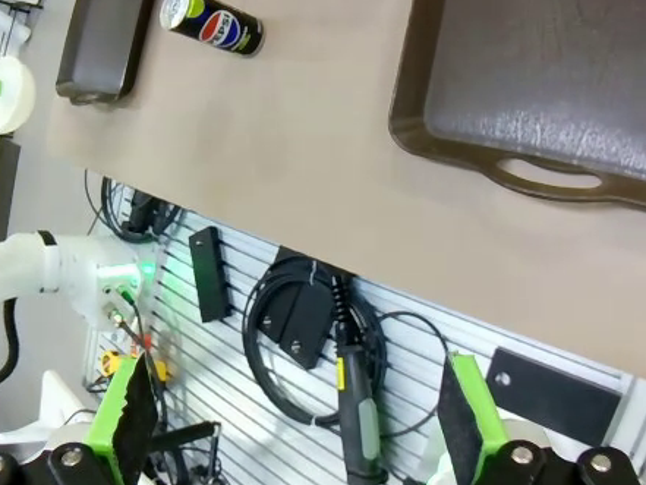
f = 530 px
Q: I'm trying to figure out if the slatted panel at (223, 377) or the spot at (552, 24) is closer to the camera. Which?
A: the spot at (552, 24)
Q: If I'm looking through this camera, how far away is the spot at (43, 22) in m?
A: 3.199 metres
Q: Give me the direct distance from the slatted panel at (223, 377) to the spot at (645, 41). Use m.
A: 0.739 metres
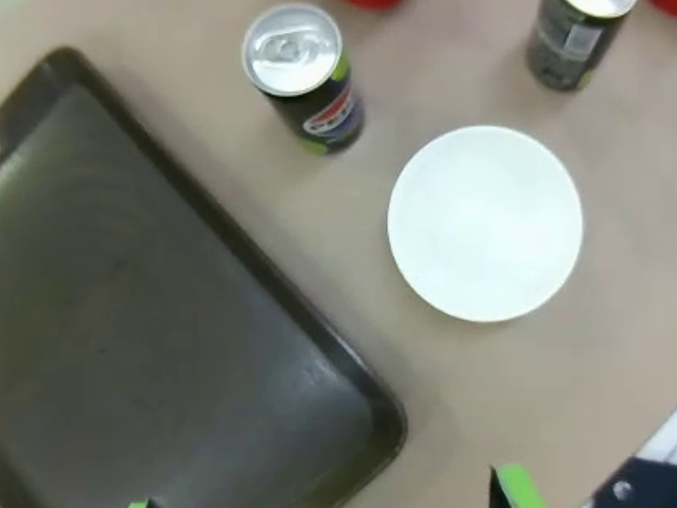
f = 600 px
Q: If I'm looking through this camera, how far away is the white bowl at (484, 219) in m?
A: 0.367 metres
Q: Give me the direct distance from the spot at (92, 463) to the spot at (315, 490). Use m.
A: 0.149 metres
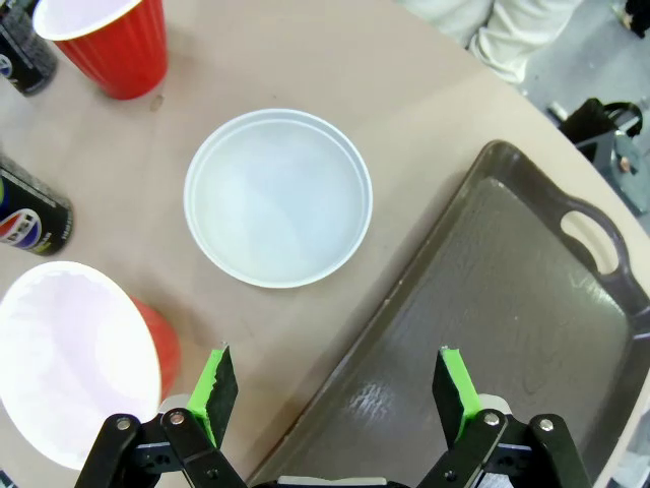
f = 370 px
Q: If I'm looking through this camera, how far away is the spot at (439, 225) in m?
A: 0.250 metres
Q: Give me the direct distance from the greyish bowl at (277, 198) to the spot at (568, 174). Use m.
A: 0.279 metres
